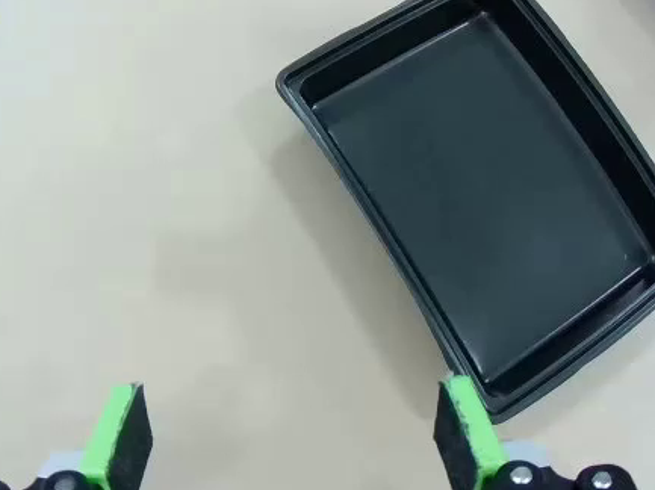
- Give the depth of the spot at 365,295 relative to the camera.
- about 26.3 centimetres
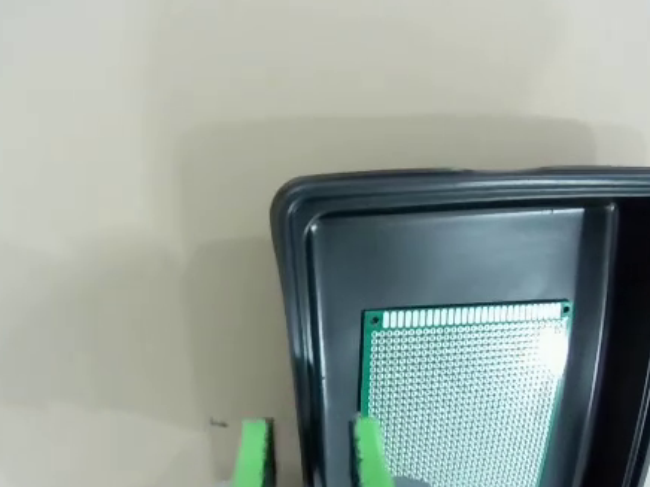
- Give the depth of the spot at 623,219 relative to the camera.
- about 17.4 centimetres
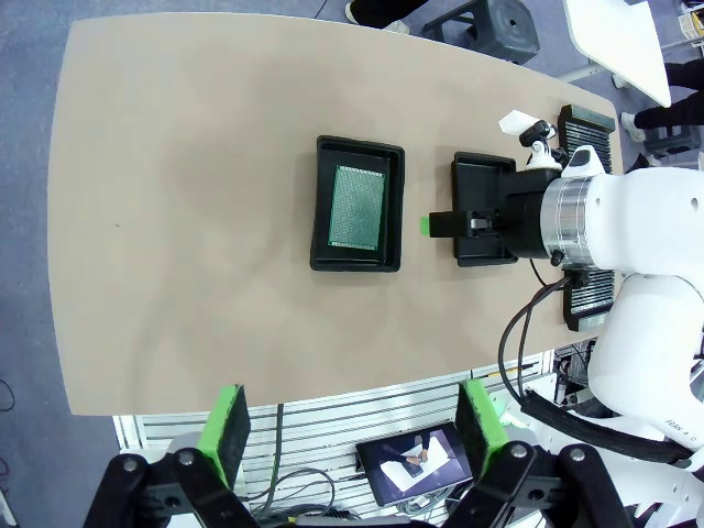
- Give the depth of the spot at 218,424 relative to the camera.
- about 12.7 centimetres
